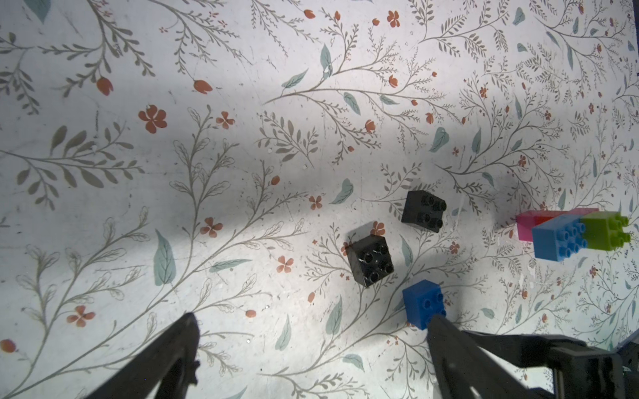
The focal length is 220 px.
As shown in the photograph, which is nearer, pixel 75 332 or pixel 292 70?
pixel 75 332

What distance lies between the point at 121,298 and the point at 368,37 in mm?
280

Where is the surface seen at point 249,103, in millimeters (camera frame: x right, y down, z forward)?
(-55, -71, 175)

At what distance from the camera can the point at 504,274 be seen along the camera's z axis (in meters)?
0.281

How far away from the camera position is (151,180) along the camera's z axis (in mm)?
151

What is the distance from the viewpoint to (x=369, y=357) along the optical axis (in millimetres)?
209

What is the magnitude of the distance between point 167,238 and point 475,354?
17.7 cm

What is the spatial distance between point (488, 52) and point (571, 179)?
23.8cm

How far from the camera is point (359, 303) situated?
20.6 centimetres

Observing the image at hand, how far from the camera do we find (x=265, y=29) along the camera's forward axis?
7.11 inches

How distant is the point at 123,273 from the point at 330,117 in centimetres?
18.6

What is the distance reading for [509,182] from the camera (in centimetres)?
28.9

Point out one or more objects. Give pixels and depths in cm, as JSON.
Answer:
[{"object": "blue square brick", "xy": [423, 303], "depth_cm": 20.6}]

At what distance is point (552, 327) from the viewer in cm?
31.6

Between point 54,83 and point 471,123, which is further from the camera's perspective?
point 471,123

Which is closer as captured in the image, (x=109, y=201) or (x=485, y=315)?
(x=109, y=201)

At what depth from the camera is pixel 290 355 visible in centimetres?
18.2

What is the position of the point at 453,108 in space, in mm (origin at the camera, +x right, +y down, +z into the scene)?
(152, -97, 255)
